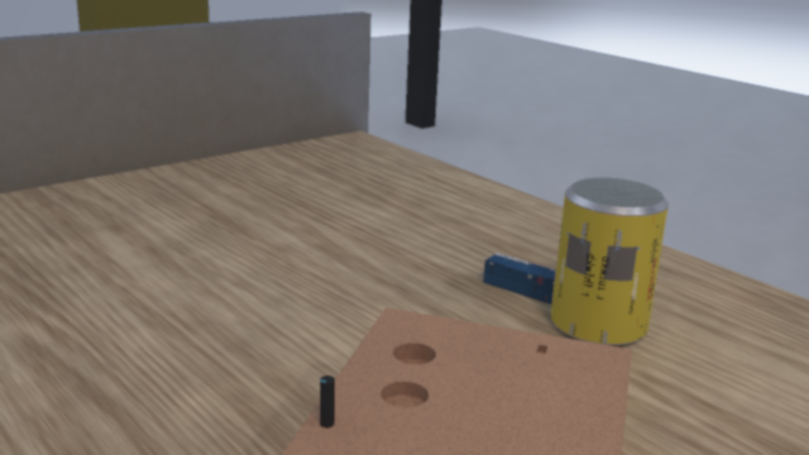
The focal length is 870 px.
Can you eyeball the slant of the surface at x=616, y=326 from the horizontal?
90°
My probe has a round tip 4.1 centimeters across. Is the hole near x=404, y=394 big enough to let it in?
no
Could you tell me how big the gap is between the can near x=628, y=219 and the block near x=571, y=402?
9.8 centimeters
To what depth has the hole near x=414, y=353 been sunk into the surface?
1.1 centimeters
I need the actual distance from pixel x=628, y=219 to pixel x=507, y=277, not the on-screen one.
14.6 centimeters
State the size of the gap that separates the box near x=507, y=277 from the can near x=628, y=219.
0.5 centimeters
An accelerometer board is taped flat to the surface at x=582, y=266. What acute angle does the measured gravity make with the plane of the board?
0°
